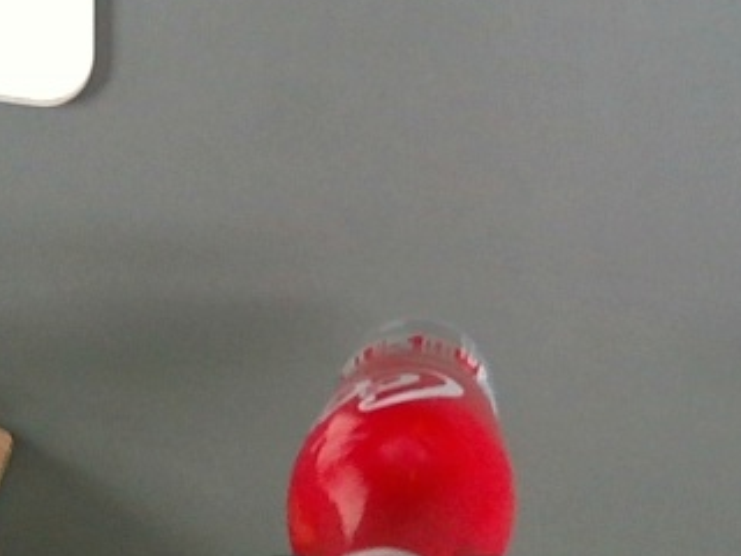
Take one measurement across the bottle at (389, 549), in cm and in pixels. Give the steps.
Physical size ≈ 4.2 cm
Edge pixels: (292, 549), (505, 549)
Size in the image = 505 - 292 = 213 px
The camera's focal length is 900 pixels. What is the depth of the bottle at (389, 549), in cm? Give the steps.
Distance = focal length · physical size / size in the image = 900 · 4.2 / 213 = 17.7 cm
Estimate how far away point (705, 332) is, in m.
0.639
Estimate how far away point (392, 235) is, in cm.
61.0
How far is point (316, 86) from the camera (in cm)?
57.5
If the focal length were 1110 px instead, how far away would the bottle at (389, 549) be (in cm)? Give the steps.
Distance = focal length · physical size / size in the image = 1110 · 4.2 / 213 = 21.9 cm
